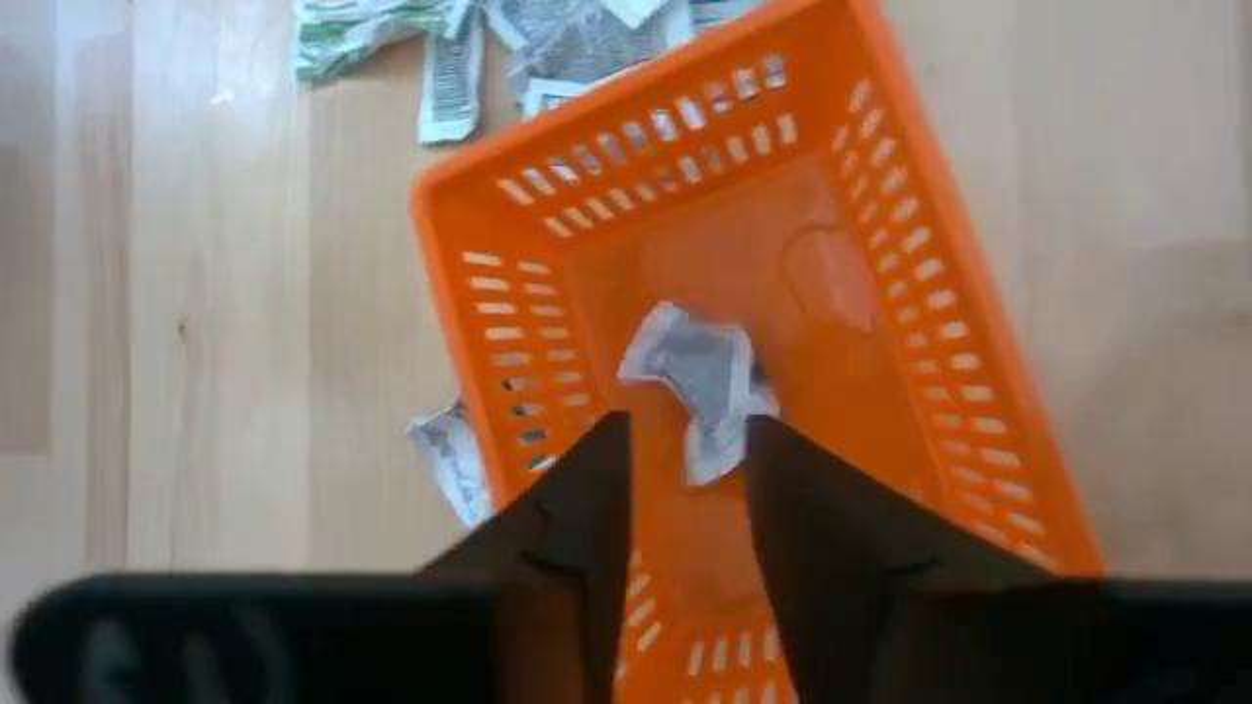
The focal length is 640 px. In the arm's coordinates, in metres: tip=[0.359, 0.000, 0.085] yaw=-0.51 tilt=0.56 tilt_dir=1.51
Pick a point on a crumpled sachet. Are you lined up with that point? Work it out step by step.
Crumpled sachet: at (697, 382)
Where the gripper would land: (737, 452)
Offset right in the picture ≈ -0.010 m
Offset up in the picture ≈ 0.021 m
Picture right, in the arm's axes = (cos(yaw), sin(yaw)) = (cos(-0.51), sin(-0.51)) = (0.873, -0.488)
Picture up, in the arm's axes = (-sin(yaw), cos(yaw)) = (0.488, 0.873)
Move = offset right × picture right + offset up × picture up = -0.010 × (0.873, -0.488) + 0.021 × (0.488, 0.873) = (0.002, 0.023) m
Target = tip + move = (0.359, 0.000) + (0.002, 0.023) = (0.361, 0.023) m
Length of the move = √(0.002² + 0.023²) = 0.023 m
Lined up (within 0.02 m)? 0.023 ≥ 0.02, so no
